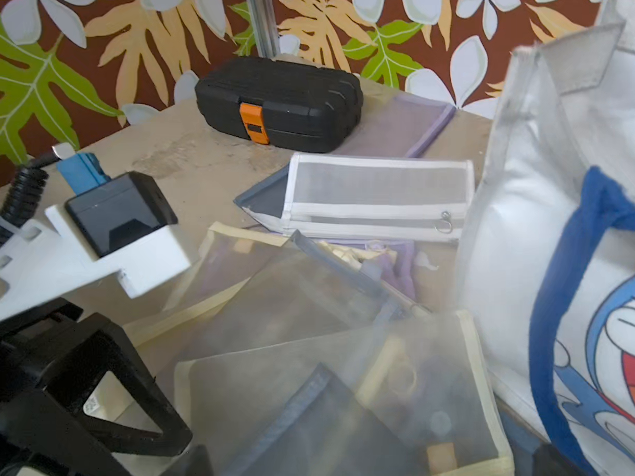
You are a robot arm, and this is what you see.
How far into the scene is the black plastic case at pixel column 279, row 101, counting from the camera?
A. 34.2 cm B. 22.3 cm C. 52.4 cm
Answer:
C. 52.4 cm
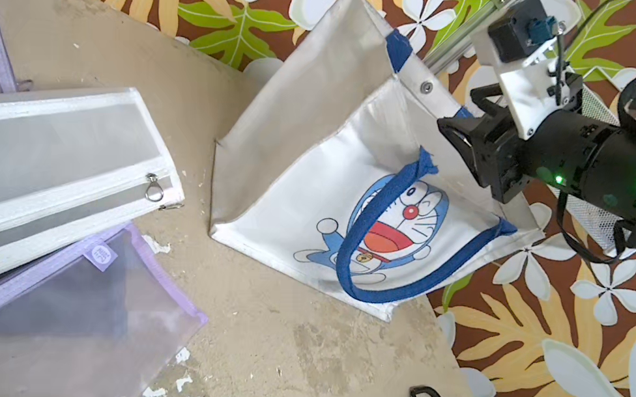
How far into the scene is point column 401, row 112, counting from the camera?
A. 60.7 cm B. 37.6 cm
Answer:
B. 37.6 cm
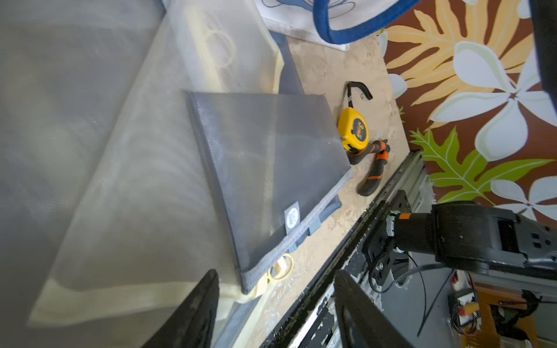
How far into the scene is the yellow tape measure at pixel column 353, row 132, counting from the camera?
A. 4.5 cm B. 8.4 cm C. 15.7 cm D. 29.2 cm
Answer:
D. 29.2 cm
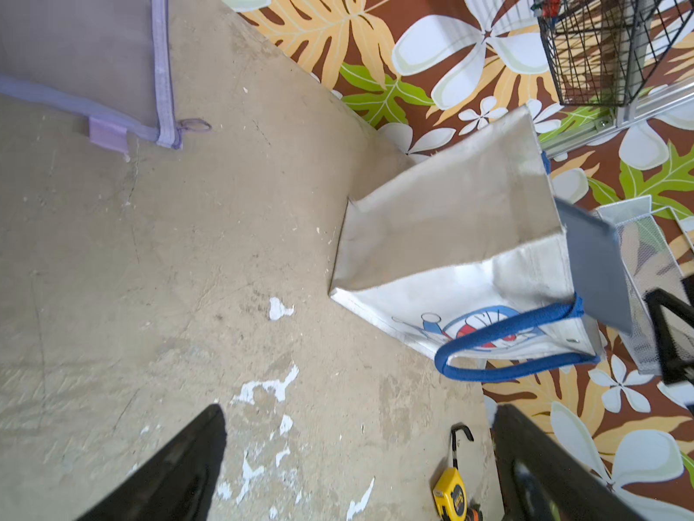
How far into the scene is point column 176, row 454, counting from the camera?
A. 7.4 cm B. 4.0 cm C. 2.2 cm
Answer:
A. 7.4 cm
